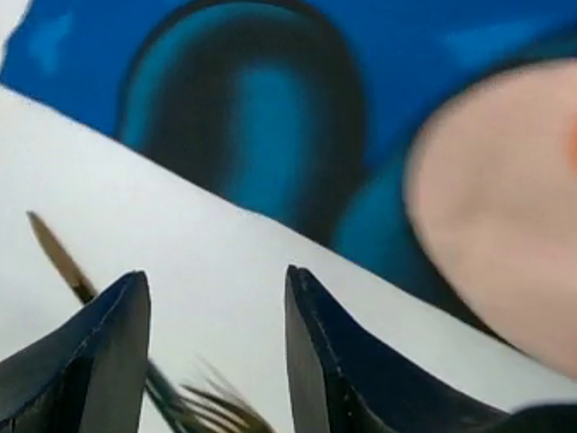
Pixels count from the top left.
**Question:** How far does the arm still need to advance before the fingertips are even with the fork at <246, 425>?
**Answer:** Close to 1.8 inches.

